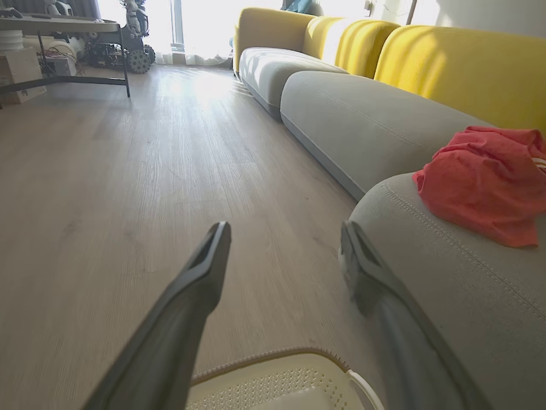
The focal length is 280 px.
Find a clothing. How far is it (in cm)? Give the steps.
Position in the image: (488, 181)
Endpoints: (470, 230), (513, 129)
Size in pixels = √((513 - 470)² + (230 - 129)²) = 110 px
True size ≈ 17.2 cm
Distance = focal length × true size / size in pixels = 280 × 17.2 / 110 = 43.8 cm
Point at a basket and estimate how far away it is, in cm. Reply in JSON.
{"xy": [272, 381], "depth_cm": 42.6}
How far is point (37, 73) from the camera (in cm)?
176.7
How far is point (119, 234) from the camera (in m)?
0.818
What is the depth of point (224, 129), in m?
1.661
